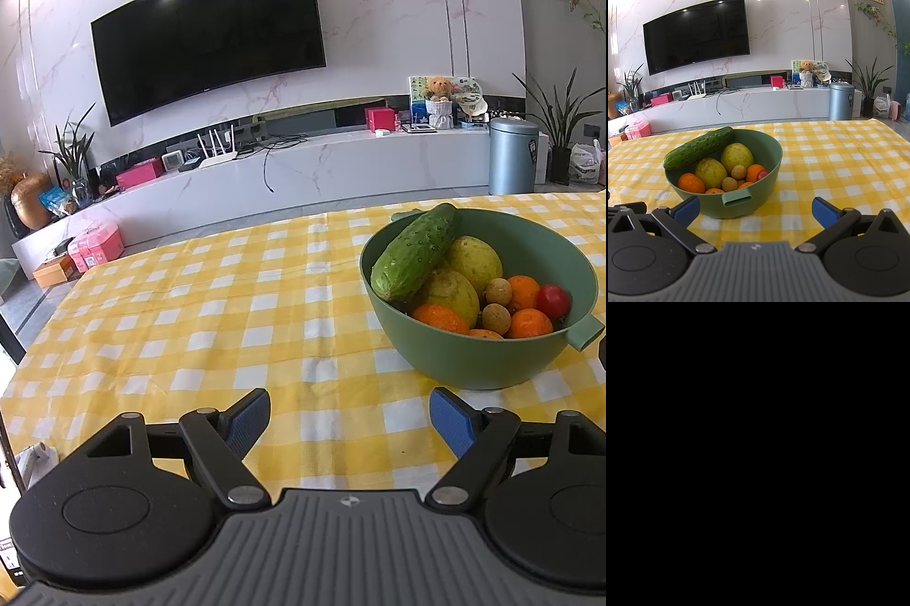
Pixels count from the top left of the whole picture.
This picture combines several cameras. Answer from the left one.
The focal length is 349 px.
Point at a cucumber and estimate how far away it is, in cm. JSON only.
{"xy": [415, 252], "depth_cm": 23.4}
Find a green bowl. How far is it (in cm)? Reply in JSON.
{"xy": [483, 364], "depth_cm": 20.5}
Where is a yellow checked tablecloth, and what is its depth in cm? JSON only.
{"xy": [208, 317], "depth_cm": 36.9}
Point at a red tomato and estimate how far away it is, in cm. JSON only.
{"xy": [553, 301], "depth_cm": 25.9}
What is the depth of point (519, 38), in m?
1.37
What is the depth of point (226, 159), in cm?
152.4
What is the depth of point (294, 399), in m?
0.27
